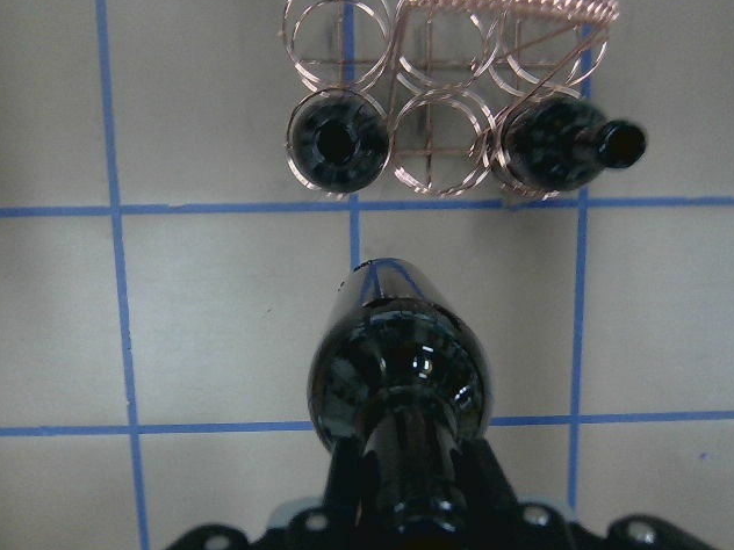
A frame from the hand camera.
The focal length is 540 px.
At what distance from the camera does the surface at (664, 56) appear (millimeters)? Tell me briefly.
The distance between the lens and the surface at (664, 56) is 530 millimeters.
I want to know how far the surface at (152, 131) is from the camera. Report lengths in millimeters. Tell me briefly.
Relative to the camera, the surface at (152, 131) sits at a depth of 541 millimeters.
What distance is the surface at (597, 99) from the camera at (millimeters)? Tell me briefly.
Along the camera's viewing axis, the surface at (597, 99) is 536 millimeters out.
